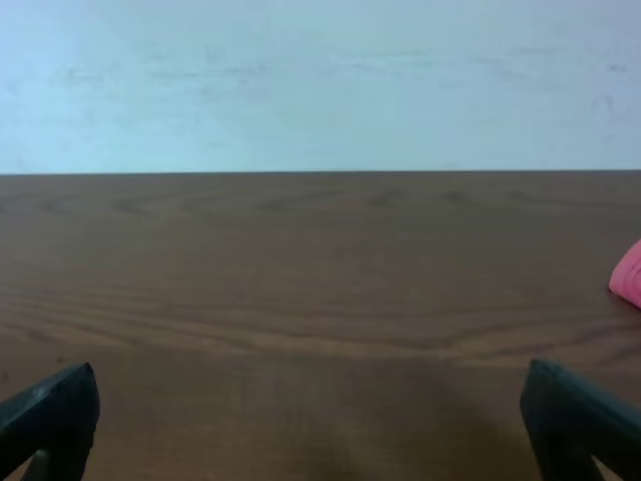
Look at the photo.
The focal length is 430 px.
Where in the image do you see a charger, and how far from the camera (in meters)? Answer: Charger not visible
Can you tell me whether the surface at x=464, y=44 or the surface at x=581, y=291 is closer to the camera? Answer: The surface at x=581, y=291
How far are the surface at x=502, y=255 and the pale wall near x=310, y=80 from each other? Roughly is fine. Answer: 0.32 m
